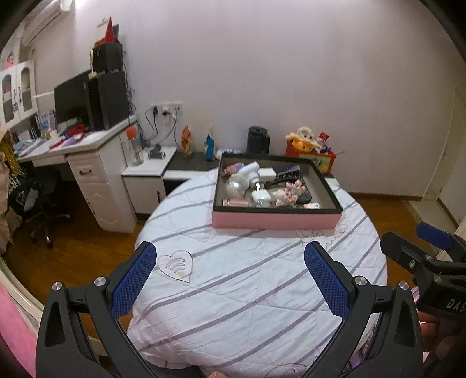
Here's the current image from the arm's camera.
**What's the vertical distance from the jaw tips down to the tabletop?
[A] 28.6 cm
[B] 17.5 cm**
[B] 17.5 cm

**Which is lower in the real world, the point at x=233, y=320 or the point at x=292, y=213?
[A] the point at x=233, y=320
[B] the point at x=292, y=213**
[A] the point at x=233, y=320

